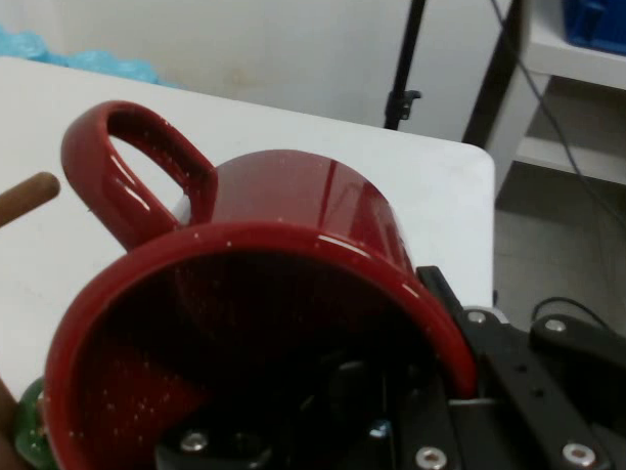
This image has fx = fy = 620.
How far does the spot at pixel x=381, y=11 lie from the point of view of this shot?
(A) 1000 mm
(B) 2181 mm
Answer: A
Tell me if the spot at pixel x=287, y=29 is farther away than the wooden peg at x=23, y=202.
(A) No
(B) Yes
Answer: B
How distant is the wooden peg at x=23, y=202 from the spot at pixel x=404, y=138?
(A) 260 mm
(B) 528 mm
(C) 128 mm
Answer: B
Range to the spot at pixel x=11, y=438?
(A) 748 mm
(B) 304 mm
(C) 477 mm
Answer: B
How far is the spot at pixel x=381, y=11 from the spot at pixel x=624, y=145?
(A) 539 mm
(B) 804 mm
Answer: A
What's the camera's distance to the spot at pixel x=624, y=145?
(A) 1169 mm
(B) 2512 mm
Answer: A
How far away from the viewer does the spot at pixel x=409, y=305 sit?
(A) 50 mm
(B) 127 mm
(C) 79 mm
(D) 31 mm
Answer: B
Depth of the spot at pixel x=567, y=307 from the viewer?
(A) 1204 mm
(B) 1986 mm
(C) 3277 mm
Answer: A
